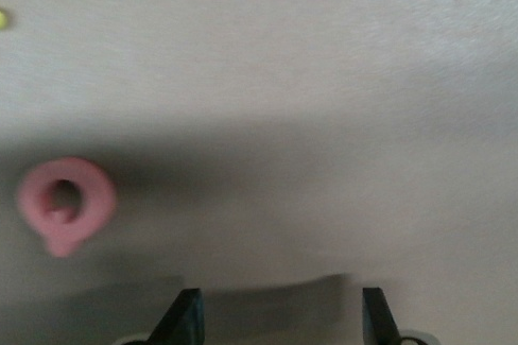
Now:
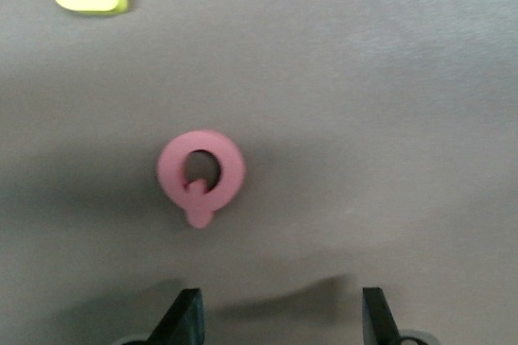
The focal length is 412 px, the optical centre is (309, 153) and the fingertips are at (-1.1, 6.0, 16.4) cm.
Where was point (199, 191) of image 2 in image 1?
[61, 220]
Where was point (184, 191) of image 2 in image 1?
[44, 219]
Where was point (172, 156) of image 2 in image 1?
[32, 184]
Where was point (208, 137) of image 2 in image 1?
[74, 167]
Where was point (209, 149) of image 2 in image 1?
[73, 179]
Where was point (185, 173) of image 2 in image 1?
[46, 201]
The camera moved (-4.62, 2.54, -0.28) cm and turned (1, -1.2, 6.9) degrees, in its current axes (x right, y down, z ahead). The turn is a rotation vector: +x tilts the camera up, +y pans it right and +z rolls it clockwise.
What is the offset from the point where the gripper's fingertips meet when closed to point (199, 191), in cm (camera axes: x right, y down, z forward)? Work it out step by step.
Same point in image 1: (61, 220)
Lens distortion: small
Without the rotation = (61, 220) rotated by (-1, 1.2, -6.9) degrees = (82, 255)
Disparity in x = 82 − 199 = -117 px
Pixels from centre = 82 − 309 = -227 px
Depth = (focal length × move right − pixels from centre × move ahead) ÷ disparity = (412 × (-4.62) − (-227) × (-0.28)) ÷ (-117) = (-1903.44 − 63.56) ÷ (-117) = -1967 ÷ (-117) = 16.8 cm
Right of the camera = (x − centre x) × depth ÷ focal length = (199 − 309) × 16.8 ÷ 412 = -4.5 cm
Down from the camera = (y − centre y) × depth ÷ focal length = (191 − 153) × 16.8 ÷ 412 = 1.5 cm
Offset = (right, down, depth) − fingertips = (-4.5, 1.5, 16.8) − (-1.1, 6.0, 16.4) = (-3.4, -4.5, 0.4) cm
Would the fingertips close on that exact spot? no
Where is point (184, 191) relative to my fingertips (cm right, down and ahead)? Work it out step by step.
Same point in image 1: (44, 219)
Lens distortion: small
Without the rotation = (44, 219) rotated by (-1, 1.2, -6.9) degrees = (65, 256)
Disparity in x = 65 − 184 = -119 px
Pixels from centre = 65 − 309 = -244 px
Depth = (focal length × move right − pixels from centre × move ahead) ÷ disparity = (412 × (-4.62) − (-244) × (-0.28)) ÷ (-119) = (-1903.44 − 68.32) ÷ (-119) = -1971.76 ÷ (-119) = 16.6 cm
Right of the camera = (x − centre x) × depth ÷ focal length = (184 − 309) × 16.6 ÷ 412 = -5.0 cm
Down from the camera = (y − centre y) × depth ÷ focal length = (191 − 153) × 16.6 ÷ 412 = 1.5 cm
Offset = (right, down, depth) − fingertips = (-5.0, 1.5, 16.6) − (-1.1, 6.0, 16.4) = (-3.9, -4.5, 0.2) cm
Would the fingertips close on that exact spot? no
